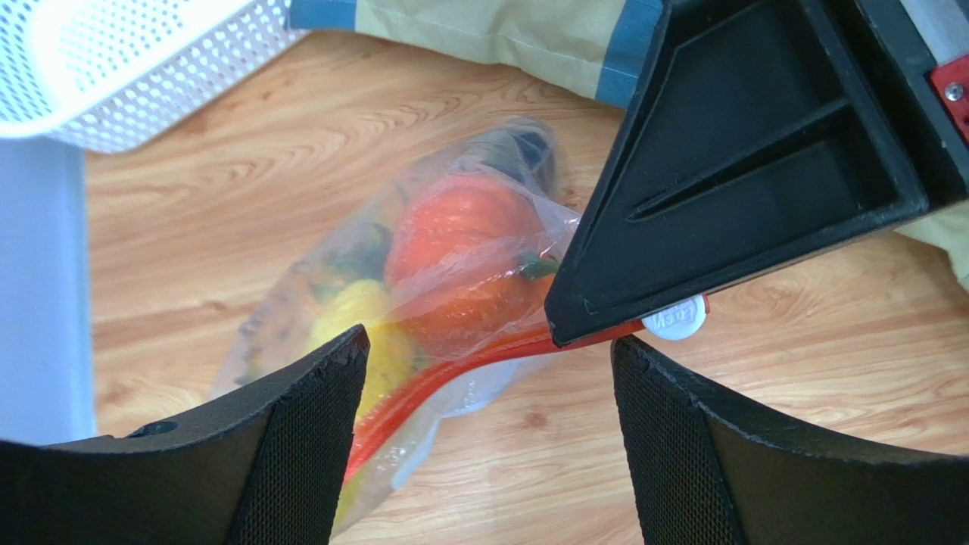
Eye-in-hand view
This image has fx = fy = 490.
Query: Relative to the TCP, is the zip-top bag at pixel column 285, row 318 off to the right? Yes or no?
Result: no
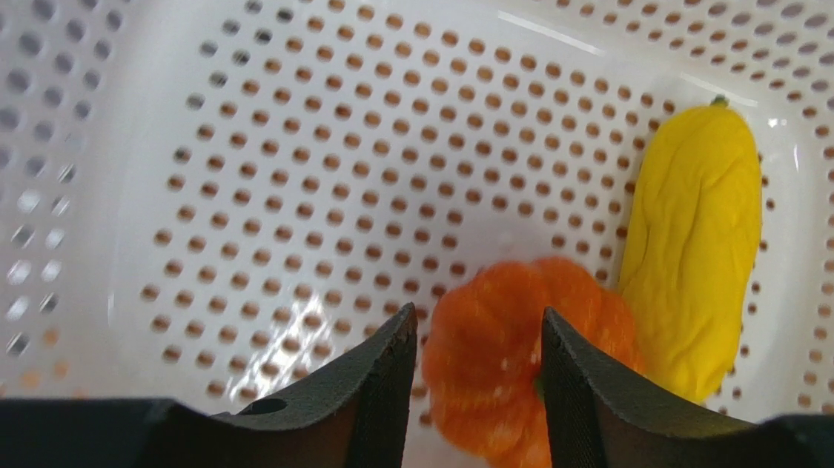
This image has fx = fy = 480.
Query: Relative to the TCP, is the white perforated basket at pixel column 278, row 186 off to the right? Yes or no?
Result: no
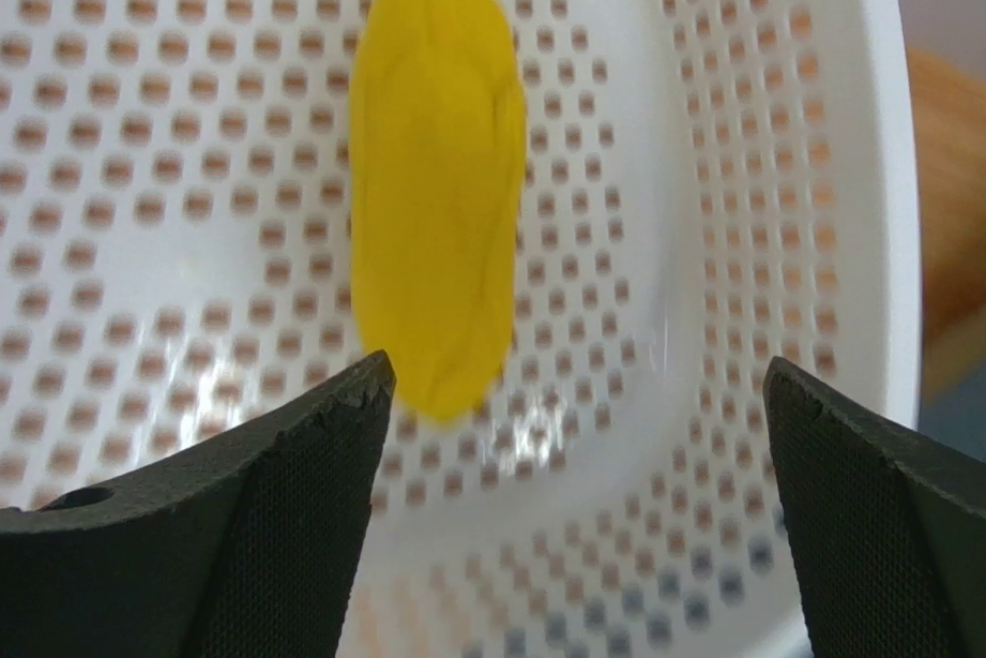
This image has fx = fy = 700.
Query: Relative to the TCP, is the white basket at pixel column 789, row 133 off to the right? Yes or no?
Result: yes
